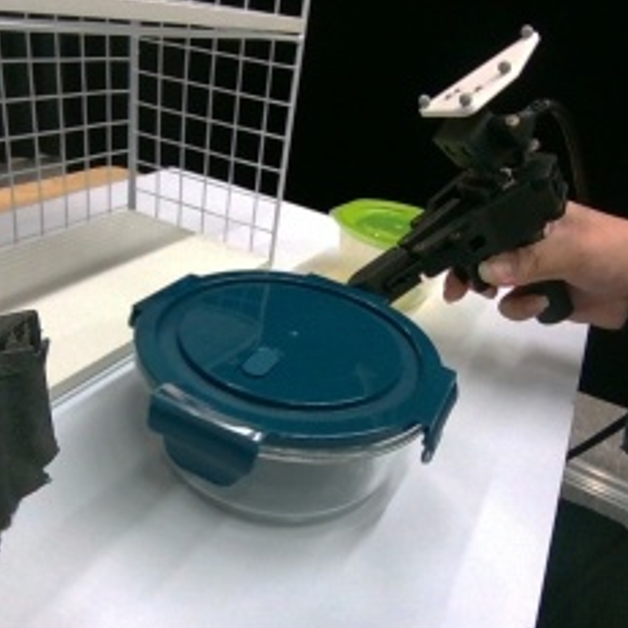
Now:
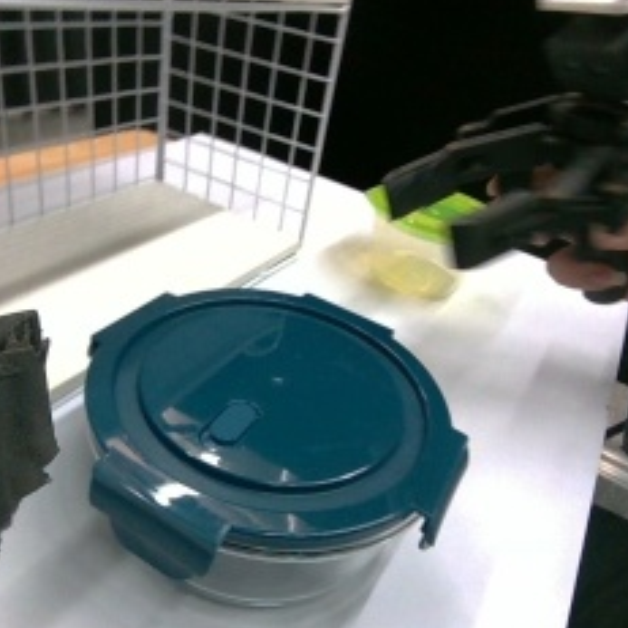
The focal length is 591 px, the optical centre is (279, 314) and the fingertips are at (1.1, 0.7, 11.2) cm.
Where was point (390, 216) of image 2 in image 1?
[356, 231]
